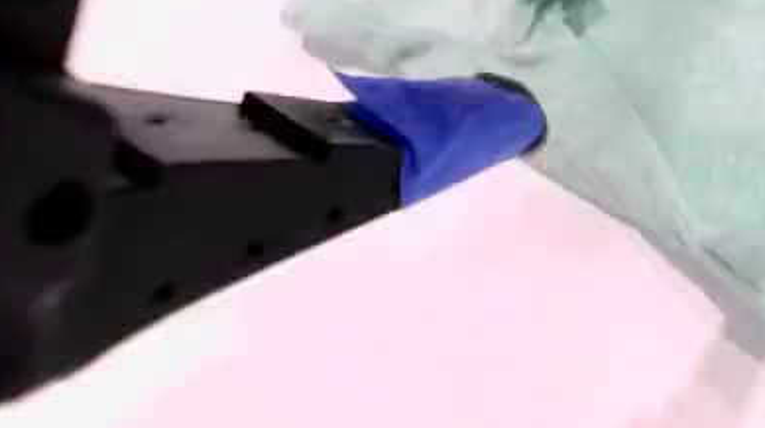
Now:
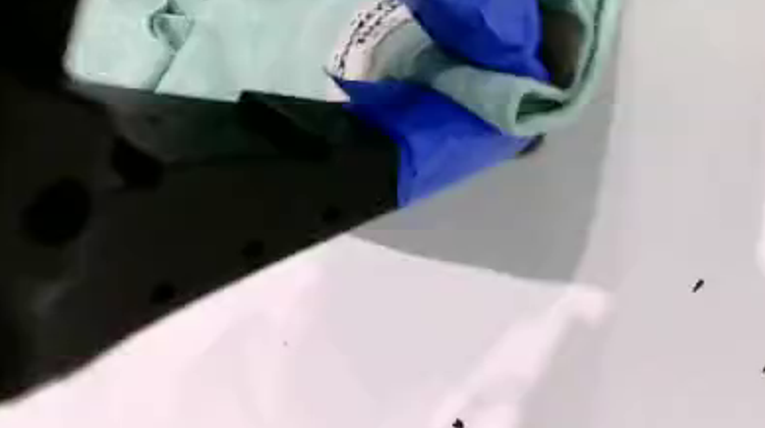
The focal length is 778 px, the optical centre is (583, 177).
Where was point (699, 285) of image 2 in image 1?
out of view
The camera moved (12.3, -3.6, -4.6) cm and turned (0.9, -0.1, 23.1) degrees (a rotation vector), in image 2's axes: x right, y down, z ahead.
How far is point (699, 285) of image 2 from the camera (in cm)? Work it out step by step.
Same point in image 1: out of view, so can't triangulate
Depth by eye ~ 13.3 cm
